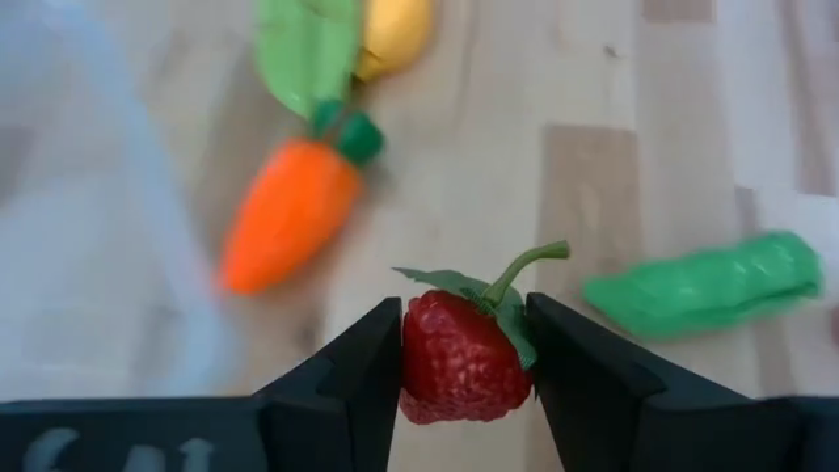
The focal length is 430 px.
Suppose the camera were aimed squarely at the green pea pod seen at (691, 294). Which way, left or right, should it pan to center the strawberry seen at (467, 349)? left
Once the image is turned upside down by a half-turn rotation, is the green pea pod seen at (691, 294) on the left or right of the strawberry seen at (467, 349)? left
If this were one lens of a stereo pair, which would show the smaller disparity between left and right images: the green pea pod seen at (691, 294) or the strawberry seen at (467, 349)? the green pea pod
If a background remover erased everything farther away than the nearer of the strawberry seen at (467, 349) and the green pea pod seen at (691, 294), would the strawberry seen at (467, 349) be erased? no
